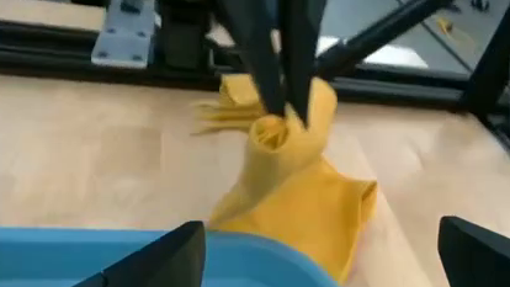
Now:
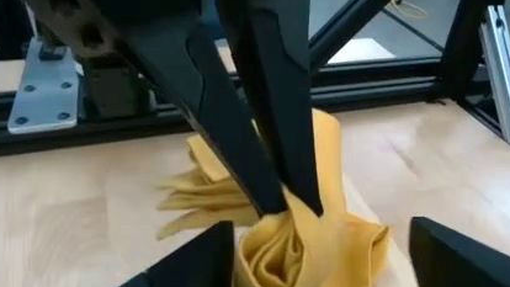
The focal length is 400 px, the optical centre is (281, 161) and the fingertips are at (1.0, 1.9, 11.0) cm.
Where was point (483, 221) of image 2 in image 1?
[480, 216]
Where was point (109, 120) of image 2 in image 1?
[173, 69]
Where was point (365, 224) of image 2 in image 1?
[357, 182]
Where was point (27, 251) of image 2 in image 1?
[95, 156]
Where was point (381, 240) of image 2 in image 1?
[369, 194]
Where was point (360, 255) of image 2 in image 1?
[352, 204]
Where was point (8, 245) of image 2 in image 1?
[80, 149]
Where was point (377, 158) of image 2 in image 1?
[394, 147]
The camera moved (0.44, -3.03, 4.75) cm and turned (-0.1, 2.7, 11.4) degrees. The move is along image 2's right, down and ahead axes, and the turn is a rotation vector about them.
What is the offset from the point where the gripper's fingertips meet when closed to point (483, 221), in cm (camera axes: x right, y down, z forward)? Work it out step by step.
In image 1: (480, 216)
Lens distortion: small
Corrected for the turn = (480, 216) rotated by (0.1, -2.7, -11.4) degrees = (464, 176)
Shift in y = 176 - 221 = -45 px
Pixels from centre = 176 - 161 = 15 px
Depth = (focal length · move down - pixels from centre · move ahead) / shift = (400 · (-3.03) - 15 · 4.75) / (-45) = (-1212 - 71.25) / (-45) = -1283.25 / (-45) = 28.5 cm
Right of the camera ≈ 14.6 cm
Down from the camera ≈ 4.2 cm
Offset = (right, down, depth) - fingertips = (14.6, 4.2, 28.5) - (1.0, 1.9, 11.0) = (13.6, 2.3, 17.5) cm
Is that point where the fingertips would close? no
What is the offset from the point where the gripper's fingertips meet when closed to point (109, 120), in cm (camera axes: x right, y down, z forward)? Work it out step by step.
In image 1: (173, 69)
Lens distortion: small
Corrected for the turn = (173, 69) rotated by (0.1, -2.7, -11.4) degrees = (136, 92)
Shift in y = 92 - 120 = -28 px
Pixels from centre = 92 - 161 = -69 px
Depth = (focal length · move down - pixels from centre · move ahead) / shift = (400 · (-3.03) - (-69) · 4.75) / (-28) = (-1212 - (-327.75)) / (-28) = -884.25 / (-28) = 31.6 cm
Right of the camera ≈ -13.7 cm
Down from the camera ≈ -3.3 cm
Offset = (right, down, depth) - fingertips = (-13.7, -3.3, 31.6) - (1.0, 1.9, 11.0) = (-14.7, -5.2, 20.6) cm
Is that point where the fingertips would close? no
